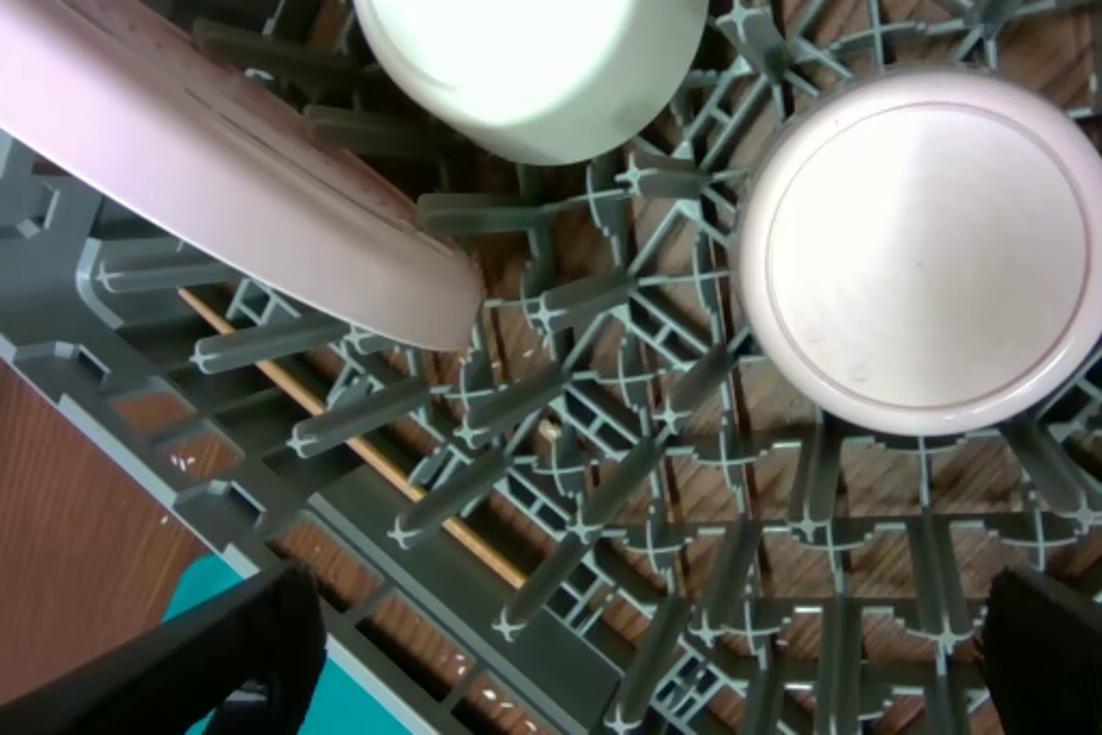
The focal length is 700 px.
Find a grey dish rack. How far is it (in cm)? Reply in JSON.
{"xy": [82, 314], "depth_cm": 31.2}
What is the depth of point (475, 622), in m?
0.305
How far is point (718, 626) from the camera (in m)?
0.249
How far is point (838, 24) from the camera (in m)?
0.256
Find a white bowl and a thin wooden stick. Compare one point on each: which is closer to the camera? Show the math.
White bowl: pixel (931, 250), depth ≈ 18.1 cm
Thin wooden stick: pixel (282, 379), depth ≈ 34.7 cm
Compare the depths: 18.1 < 34.7
Closer to the camera: white bowl
